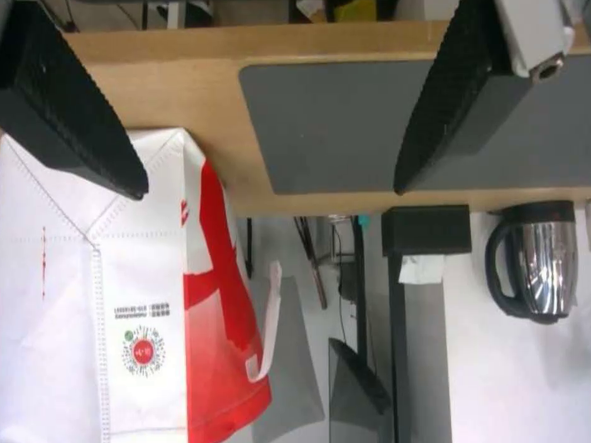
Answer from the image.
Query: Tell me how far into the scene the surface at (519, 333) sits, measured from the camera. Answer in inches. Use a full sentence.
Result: The surface at (519, 333) has a depth from the camera of 35.0 in.
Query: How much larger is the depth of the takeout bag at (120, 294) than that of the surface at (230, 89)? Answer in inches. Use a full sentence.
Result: The difference in camera distance, the takeout bag at (120, 294) minus the surface at (230, 89), is 2.1 in.
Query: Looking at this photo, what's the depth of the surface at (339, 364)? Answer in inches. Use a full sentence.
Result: The depth of the surface at (339, 364) is 56.1 in.
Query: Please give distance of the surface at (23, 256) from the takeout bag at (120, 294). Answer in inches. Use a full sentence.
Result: The direct distance between the surface at (23, 256) and the takeout bag at (120, 294) works out to 4.0 in.
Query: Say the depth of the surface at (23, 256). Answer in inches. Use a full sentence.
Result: The z-distance from the camera to the surface at (23, 256) is 12.8 in.
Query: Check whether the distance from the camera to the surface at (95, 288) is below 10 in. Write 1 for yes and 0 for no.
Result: 0
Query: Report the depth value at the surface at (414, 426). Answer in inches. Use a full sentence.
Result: The range from the camera to the surface at (414, 426) is 42.3 in.
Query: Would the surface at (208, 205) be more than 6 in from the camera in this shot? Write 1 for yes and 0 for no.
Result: 1
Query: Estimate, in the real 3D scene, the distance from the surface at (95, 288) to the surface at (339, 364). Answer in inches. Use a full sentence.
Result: The surface at (95, 288) and the surface at (339, 364) sit about 49.3 in from each other.
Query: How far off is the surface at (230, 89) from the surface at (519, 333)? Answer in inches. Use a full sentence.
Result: The 3D distance between the surface at (519, 333) and the surface at (230, 89) comes to 39.3 in.
